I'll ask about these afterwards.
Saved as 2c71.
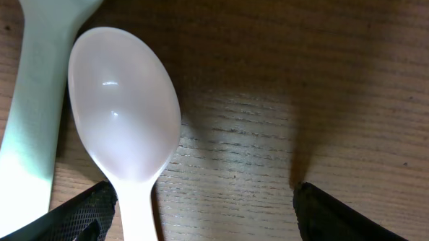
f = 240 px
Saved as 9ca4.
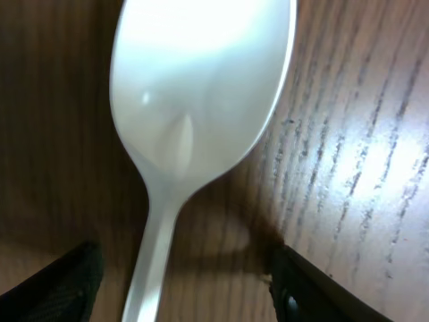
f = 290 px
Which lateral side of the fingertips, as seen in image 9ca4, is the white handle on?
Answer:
left
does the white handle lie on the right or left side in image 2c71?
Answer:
left
